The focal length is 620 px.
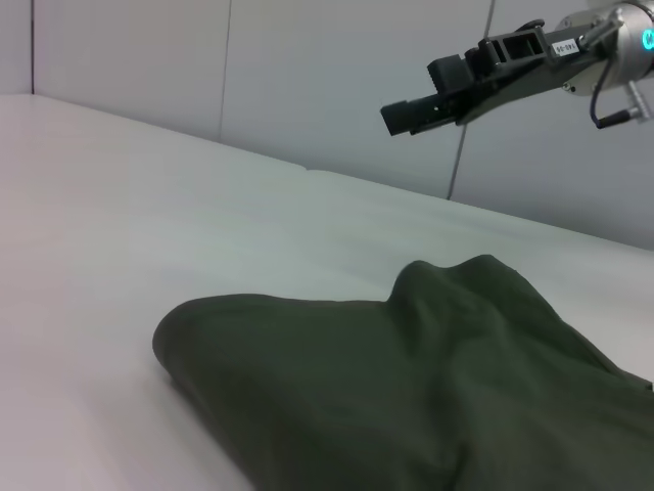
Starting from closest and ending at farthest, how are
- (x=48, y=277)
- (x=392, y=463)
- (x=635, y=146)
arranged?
(x=392, y=463) < (x=48, y=277) < (x=635, y=146)

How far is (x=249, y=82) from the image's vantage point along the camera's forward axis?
96.2cm

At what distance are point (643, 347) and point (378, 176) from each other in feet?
1.598

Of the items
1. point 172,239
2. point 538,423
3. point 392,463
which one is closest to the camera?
point 392,463

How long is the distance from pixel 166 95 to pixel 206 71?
9.1cm

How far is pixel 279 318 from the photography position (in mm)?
403

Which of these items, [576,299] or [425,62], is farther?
[425,62]

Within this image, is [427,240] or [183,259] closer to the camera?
[183,259]

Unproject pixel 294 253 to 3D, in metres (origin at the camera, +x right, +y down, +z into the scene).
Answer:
(-0.023, 0.003, 0.569)

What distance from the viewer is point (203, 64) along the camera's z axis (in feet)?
3.238

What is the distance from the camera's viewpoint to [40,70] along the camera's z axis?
43.94 inches

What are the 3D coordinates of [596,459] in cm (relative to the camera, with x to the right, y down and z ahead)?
(14.5, 11.1, 33.1)

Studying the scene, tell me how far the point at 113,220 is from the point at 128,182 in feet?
0.440

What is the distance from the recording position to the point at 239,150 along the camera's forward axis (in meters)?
0.955

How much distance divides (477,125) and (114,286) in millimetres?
560

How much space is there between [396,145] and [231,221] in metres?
0.347

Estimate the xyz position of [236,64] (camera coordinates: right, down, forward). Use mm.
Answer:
(-129, -285, 963)

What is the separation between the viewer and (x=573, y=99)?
77.9 cm

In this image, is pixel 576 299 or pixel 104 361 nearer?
pixel 104 361

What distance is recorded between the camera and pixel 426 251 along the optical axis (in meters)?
0.629

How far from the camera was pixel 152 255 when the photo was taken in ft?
1.694

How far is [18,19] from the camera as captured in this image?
41.98 inches

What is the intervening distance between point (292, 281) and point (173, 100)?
0.630m
